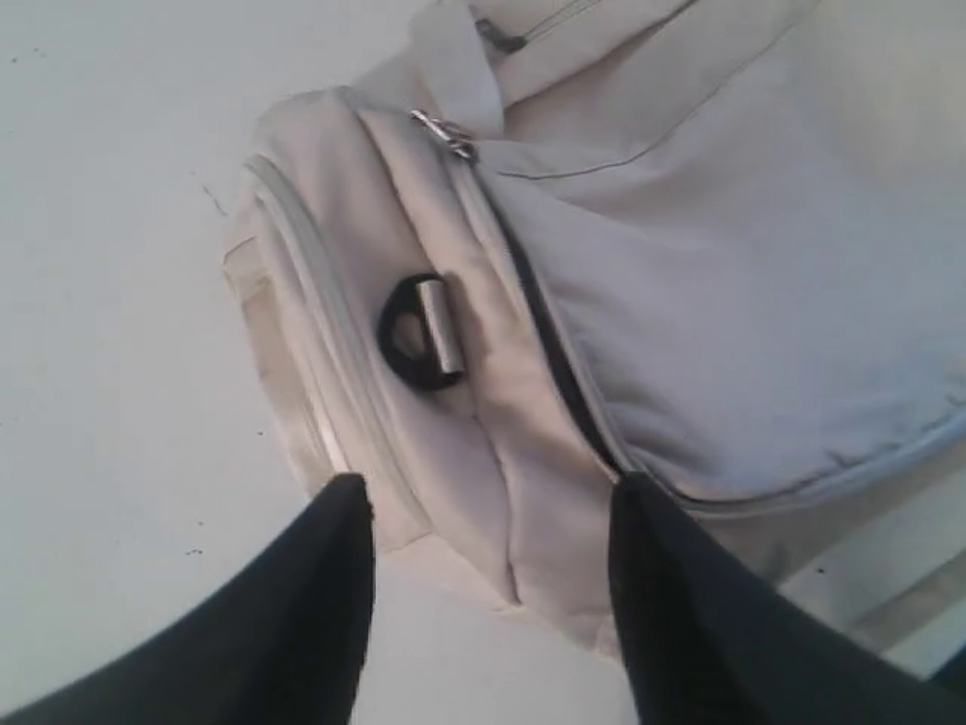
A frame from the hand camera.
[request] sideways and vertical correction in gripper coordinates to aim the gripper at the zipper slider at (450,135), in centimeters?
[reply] 1.4 centimeters to the left / 3.9 centimeters up
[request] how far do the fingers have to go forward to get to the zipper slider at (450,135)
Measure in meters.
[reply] 0.216 meters
